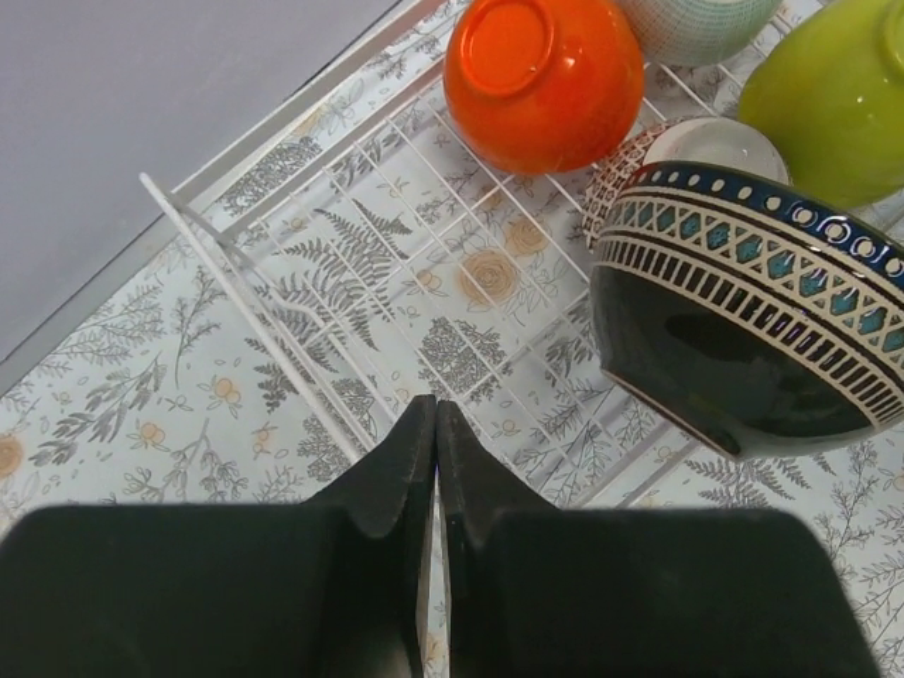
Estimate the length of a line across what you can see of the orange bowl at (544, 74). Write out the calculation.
Real span ≈ 11.3 cm
Opposite edges: (445, 86), (641, 86)
Apparent span = 641 − 445 = 196 px
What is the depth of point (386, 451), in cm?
10.4
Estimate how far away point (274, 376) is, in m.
0.37
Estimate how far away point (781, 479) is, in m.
0.34
